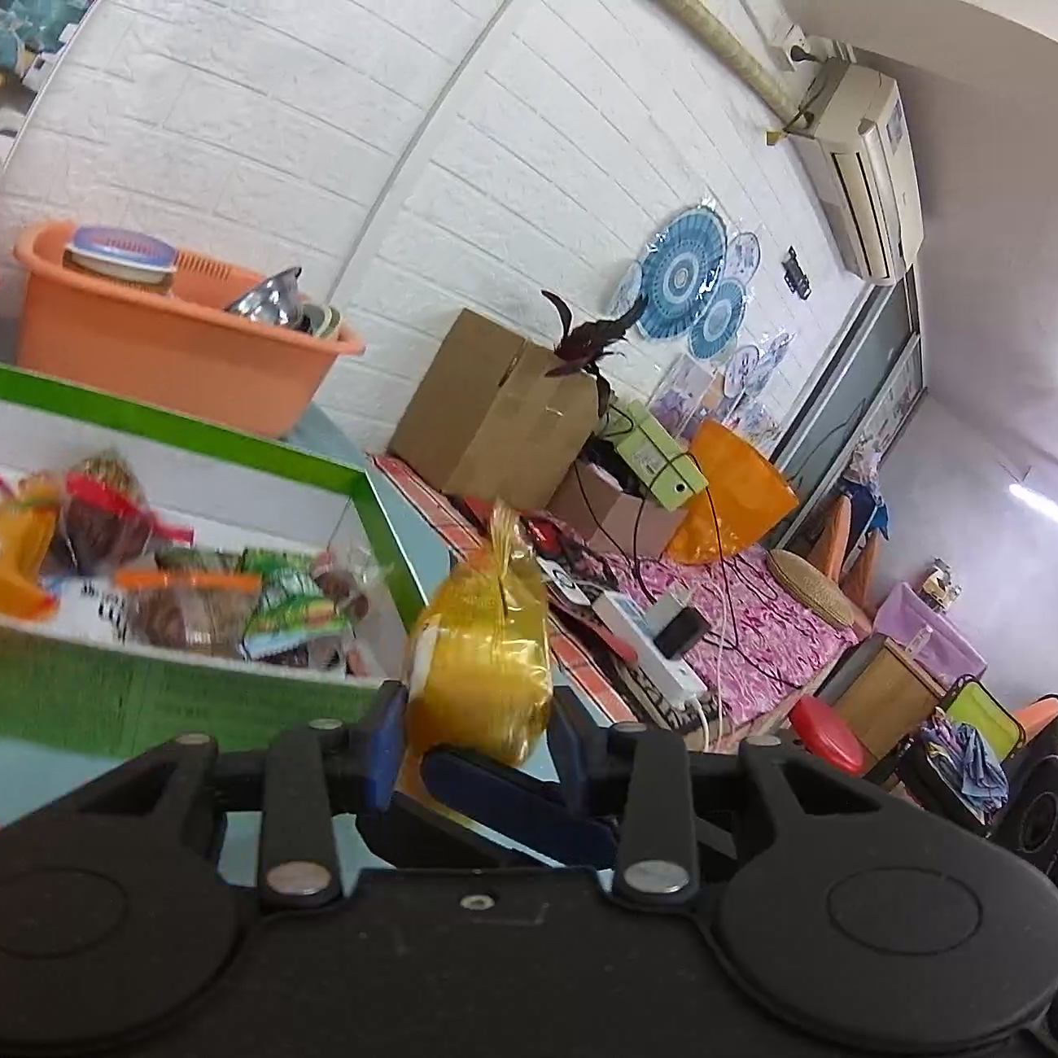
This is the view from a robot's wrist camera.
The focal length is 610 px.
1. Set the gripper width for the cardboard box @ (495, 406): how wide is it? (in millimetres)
Probably around 273 millimetres.
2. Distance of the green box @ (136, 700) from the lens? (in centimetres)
Somewhere near 19.1 centimetres.
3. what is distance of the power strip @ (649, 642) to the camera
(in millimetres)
It's about 732 millimetres away.
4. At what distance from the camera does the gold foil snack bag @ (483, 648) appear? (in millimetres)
I'd estimate 142 millimetres.
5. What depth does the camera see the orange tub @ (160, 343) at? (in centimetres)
The depth is 37.8 centimetres.
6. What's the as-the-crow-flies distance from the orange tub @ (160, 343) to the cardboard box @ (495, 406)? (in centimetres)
49.3 centimetres or so.
